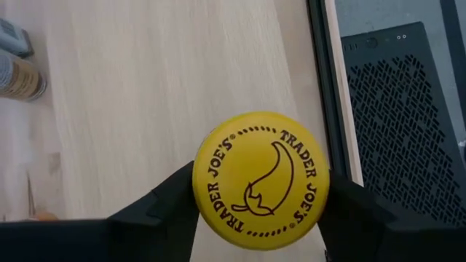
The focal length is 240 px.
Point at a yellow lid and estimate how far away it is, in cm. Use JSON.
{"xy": [261, 178], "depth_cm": 7.9}
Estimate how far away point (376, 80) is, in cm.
49.1
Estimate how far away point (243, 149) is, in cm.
8.1
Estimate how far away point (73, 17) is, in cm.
19.9
